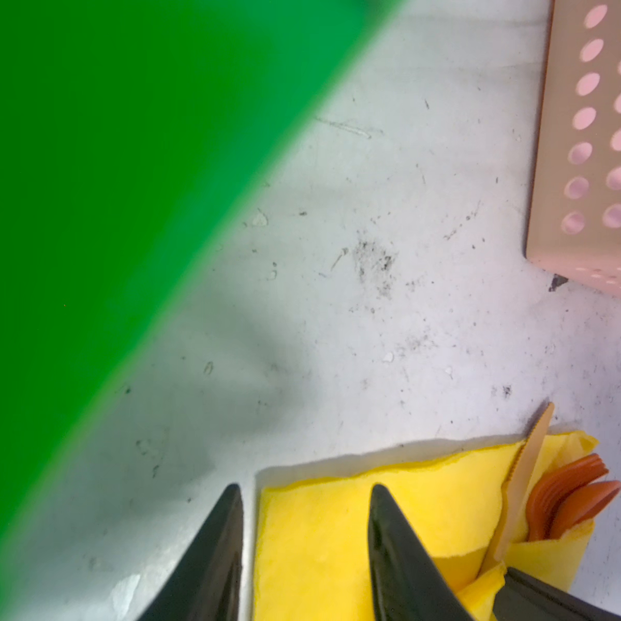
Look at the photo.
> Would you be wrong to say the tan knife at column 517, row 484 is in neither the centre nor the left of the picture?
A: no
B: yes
A
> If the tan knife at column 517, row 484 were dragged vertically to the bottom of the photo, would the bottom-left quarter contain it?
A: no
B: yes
A
